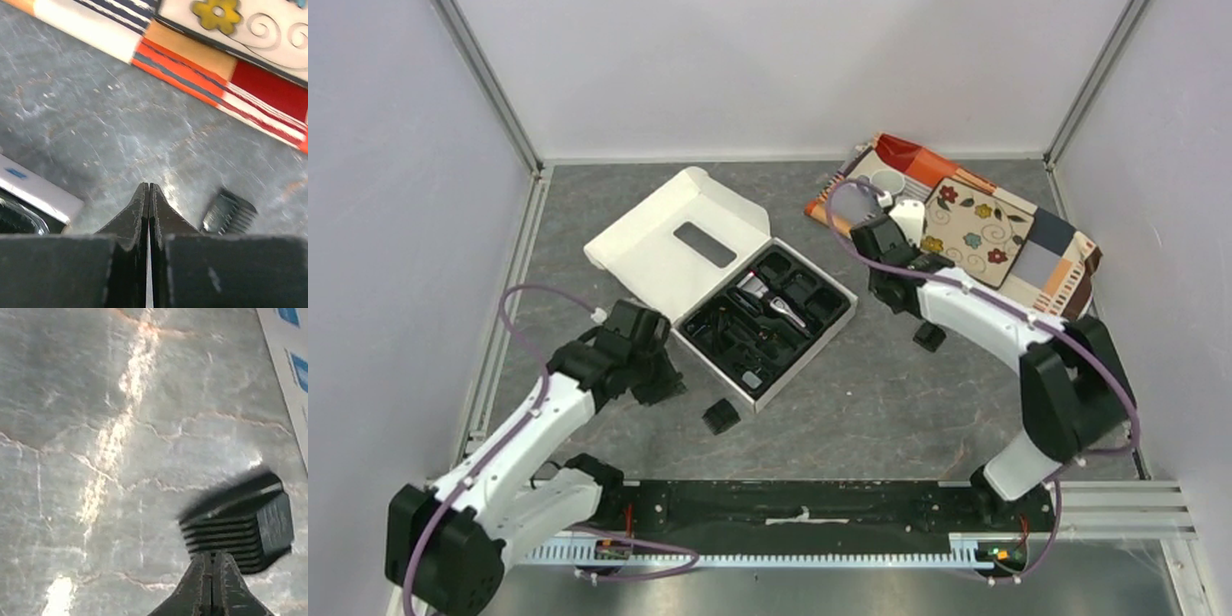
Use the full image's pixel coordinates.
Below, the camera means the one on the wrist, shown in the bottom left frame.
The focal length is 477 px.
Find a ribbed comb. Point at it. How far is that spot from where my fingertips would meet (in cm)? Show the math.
Where the fingertips would meet: at (212, 565), depth ≈ 14.9 cm
Ribbed comb: at (242, 526), depth ≈ 22.4 cm
Forward = object depth − fingertip depth = 22.4 − 14.9 = 7.5 cm
Right of the fingertips ≈ 1.3 cm
Down from the fingertips ≈ -0.9 cm
Distance = √(forward² + right² + down²) = √(7.5² + 1.3² + (-0.9)²) = 7.7 cm
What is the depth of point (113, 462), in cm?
19.7
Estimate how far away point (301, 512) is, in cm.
25.4
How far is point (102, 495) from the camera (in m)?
0.203
